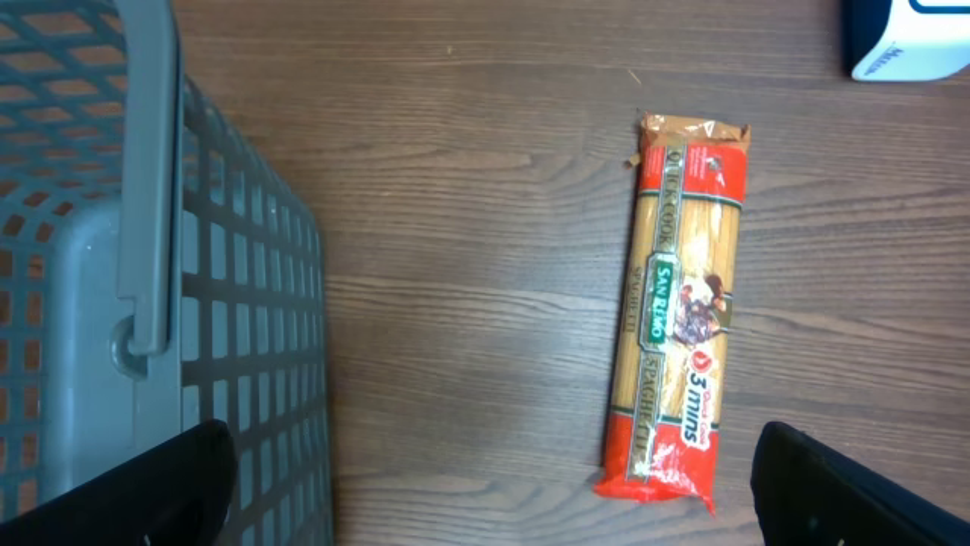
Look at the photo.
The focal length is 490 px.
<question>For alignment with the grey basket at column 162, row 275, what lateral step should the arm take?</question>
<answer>Left: 110mm</answer>
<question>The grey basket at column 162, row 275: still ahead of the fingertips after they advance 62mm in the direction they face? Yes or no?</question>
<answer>Yes</answer>
